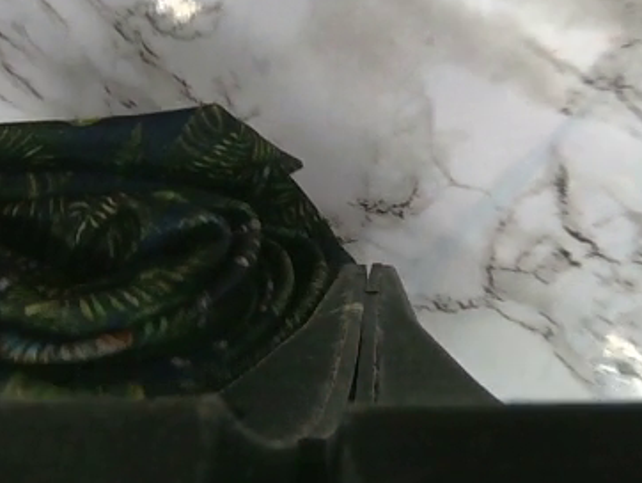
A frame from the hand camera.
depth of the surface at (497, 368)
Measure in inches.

8.2

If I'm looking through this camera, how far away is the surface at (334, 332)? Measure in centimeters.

10.8

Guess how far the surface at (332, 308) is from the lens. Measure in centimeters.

12.1

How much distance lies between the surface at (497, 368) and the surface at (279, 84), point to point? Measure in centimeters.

10.6

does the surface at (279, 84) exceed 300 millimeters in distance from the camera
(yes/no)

No

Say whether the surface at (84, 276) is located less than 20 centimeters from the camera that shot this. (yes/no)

Yes

